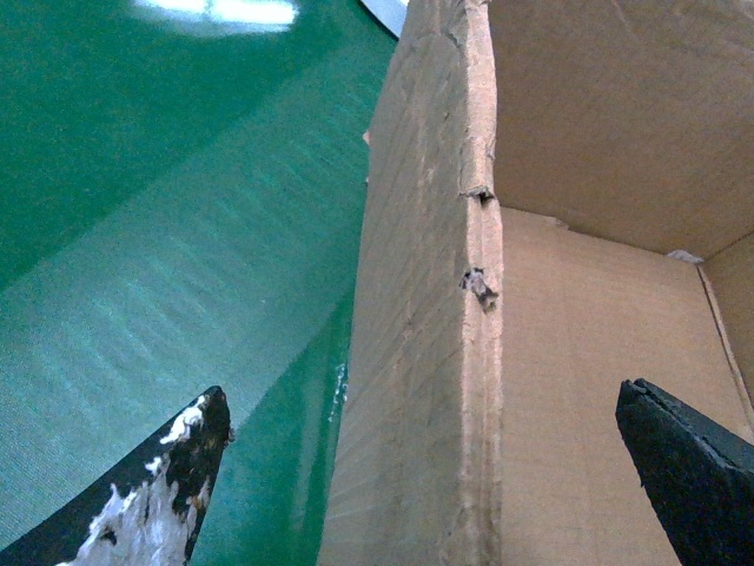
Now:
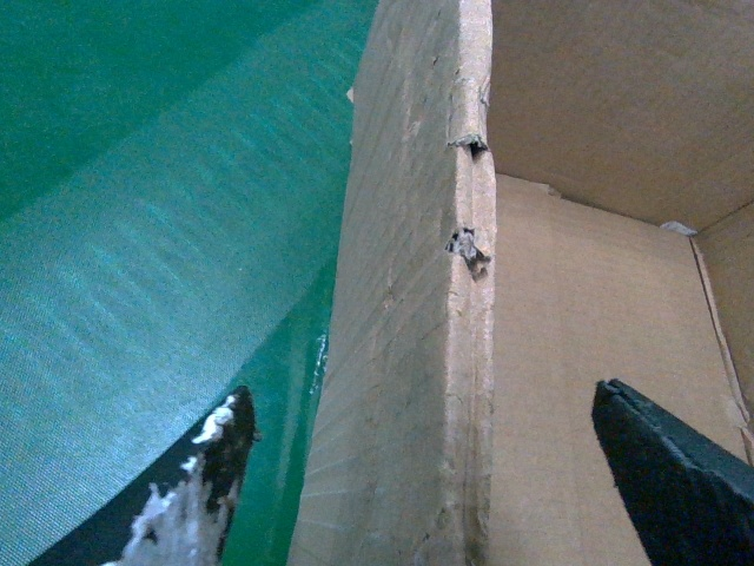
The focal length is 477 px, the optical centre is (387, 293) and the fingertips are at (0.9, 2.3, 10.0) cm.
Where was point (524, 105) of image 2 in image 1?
[529, 145]
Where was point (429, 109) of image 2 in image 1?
[442, 159]
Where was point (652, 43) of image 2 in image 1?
[648, 86]
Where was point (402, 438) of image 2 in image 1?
[424, 452]
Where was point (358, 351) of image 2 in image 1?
[380, 378]
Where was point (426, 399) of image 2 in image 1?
[445, 417]
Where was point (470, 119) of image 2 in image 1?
[478, 173]
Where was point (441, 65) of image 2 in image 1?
[451, 122]
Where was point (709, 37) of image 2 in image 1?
[702, 79]
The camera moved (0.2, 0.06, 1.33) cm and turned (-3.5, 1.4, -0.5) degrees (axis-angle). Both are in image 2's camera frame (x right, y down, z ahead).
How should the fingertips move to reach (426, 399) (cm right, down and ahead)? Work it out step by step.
Match in image 1: (445, 417)
Lens distortion: small, but the point shifts too little to triangulate reliably
Estimated depth ~ 8.0 cm
Right of the camera = (x - centre x) * depth / focal length = (426 - 387) * 8.0 / 477 = 0.7 cm
Down from the camera = (y - centre y) * depth / focal length = (399 - 293) * 8.0 / 477 = 1.8 cm
From the fingertips = (right, down, depth) - fingertips = (0.7, 1.8, 8.0) - (0.9, 2.3, 10.0) = (-0.2, -0.5, -2.0) cm
Between the fingers? maybe
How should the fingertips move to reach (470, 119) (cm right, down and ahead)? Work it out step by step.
Match in image 1: (478, 173)
Lens distortion: small
Corrected for the turn = (478, 173) rotated by (3.5, -1.4, 0.5) degrees = (469, 143)
Disparity in y = 143 - 119 = 24 px
Pixels from centre = 143 - 293 = -150 px
Depth = (focal length * move down - pixels from centre * move ahead) / disparity = (477 * 0.06 - (-150) * 1.33) / 24 = (28.62 - (-199.5)) / 24 = 228.12 / 24 = 9.5 cm
Right of the camera = (x - centre x) * depth / focal length = (470 - 387) * 9.5 / 477 = 1.7 cm
Down from the camera = (y - centre y) * depth / focal length = (119 - 293) * 9.5 / 477 = -3.5 cm
From the fingertips = (right, down, depth) - fingertips = (1.7, -3.5, 9.5) - (0.9, 2.3, 10.0) = (0.8, -5.8, -0.5) cm
Between the fingers? no
